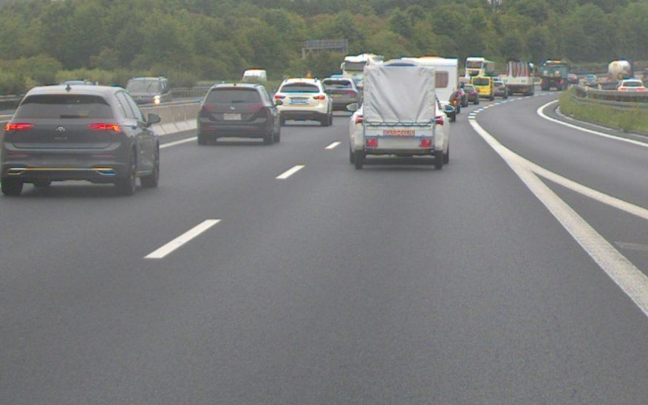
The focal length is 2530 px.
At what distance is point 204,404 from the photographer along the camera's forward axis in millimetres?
11861

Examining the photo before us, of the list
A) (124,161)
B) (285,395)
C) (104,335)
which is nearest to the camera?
(285,395)

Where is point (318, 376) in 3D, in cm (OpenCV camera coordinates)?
(-2, 89, 1309)

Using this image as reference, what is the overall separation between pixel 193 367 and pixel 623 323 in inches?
136

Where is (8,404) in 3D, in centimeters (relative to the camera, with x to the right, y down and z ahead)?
(-148, 94, 1202)

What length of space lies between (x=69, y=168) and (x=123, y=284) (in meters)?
13.4

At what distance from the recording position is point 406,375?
521 inches

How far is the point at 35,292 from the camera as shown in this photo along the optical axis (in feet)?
59.8

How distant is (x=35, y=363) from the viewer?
1399cm

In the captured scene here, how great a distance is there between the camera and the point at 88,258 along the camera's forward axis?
21.6 m

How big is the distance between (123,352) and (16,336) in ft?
3.45

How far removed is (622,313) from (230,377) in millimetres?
4145

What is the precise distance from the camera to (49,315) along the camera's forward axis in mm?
16449

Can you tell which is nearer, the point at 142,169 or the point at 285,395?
the point at 285,395

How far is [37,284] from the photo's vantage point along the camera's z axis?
18.9 meters

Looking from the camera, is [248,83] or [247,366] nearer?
[247,366]

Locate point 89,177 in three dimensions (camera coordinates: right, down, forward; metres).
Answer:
(-2.98, -0.32, 32.24)

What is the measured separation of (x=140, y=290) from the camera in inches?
715

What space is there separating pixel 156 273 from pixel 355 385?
23.4ft

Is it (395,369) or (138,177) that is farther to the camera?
(138,177)

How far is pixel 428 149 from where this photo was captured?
4378 cm

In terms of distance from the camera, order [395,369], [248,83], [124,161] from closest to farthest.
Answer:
[395,369] < [124,161] < [248,83]

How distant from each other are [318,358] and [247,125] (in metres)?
45.3
